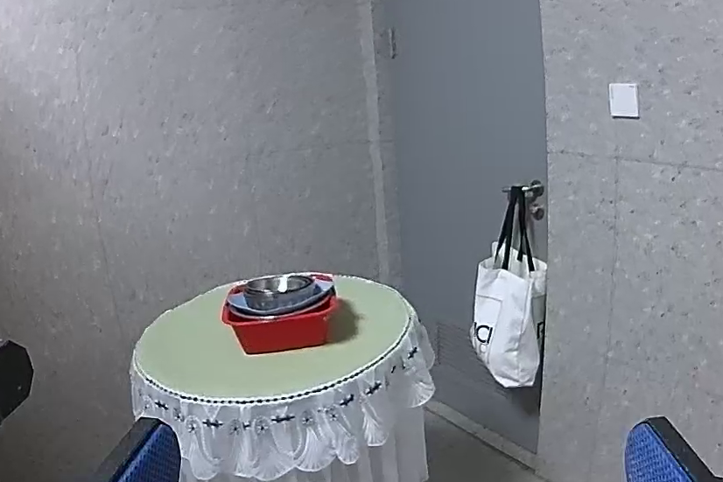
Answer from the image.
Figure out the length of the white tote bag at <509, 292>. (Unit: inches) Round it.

23 in.

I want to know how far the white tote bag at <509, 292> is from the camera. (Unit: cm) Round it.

152 cm.

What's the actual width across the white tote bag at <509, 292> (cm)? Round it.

21 cm.

